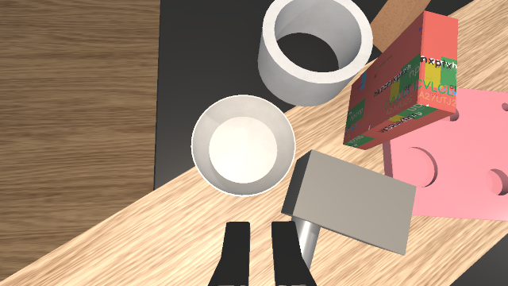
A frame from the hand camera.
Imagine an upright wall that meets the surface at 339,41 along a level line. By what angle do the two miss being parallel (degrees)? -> around 0°
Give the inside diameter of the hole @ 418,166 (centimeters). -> around 3.7 cm
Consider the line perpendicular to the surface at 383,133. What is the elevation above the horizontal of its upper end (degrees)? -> around 0°
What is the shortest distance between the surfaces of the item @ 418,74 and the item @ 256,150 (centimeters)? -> around 5.2 cm
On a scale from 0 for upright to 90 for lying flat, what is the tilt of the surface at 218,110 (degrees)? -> around 26°
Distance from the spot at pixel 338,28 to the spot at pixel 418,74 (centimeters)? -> around 11.8 cm
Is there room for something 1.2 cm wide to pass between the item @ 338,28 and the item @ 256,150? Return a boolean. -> true
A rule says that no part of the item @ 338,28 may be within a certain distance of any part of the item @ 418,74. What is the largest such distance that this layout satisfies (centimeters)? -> around 0.7 cm
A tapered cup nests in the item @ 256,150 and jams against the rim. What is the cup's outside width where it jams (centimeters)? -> around 8.5 cm
